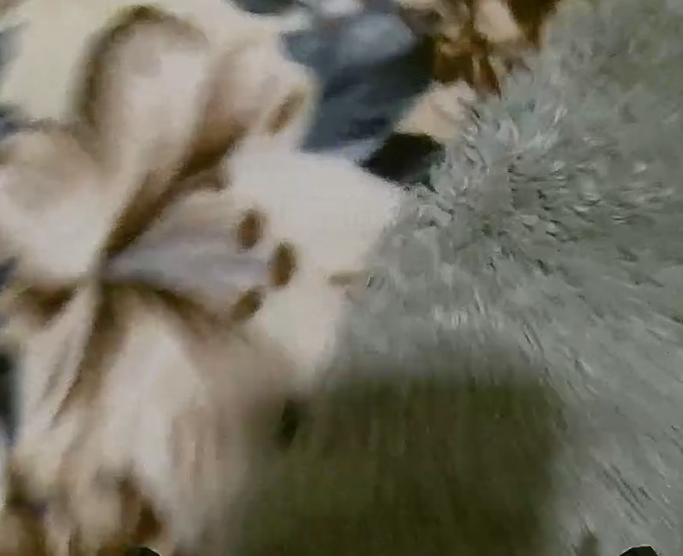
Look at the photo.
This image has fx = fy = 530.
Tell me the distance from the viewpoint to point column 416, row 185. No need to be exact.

Around 16 centimeters.

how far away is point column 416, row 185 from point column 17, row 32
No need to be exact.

Around 18 centimeters.

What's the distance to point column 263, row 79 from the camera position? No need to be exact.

Around 17 centimeters.

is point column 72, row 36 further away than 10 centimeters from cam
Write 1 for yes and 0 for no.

1

